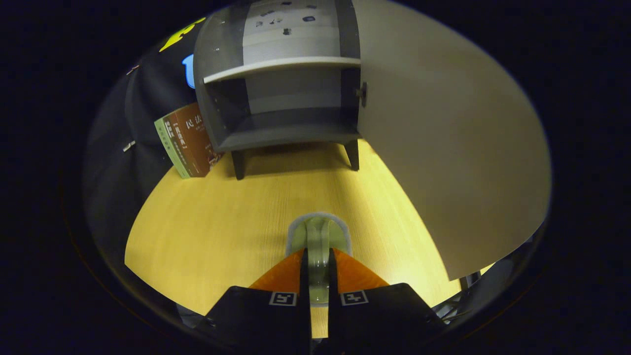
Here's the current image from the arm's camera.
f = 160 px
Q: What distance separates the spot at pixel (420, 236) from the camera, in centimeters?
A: 26.8 cm
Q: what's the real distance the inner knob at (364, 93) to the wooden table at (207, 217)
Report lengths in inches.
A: 17.9 in
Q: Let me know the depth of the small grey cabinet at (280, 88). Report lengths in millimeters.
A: 475 mm
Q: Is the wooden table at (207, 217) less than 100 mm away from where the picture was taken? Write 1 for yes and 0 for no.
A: 0
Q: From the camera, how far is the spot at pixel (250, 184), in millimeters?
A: 382 mm
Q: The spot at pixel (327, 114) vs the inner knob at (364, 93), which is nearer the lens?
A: the inner knob at (364, 93)
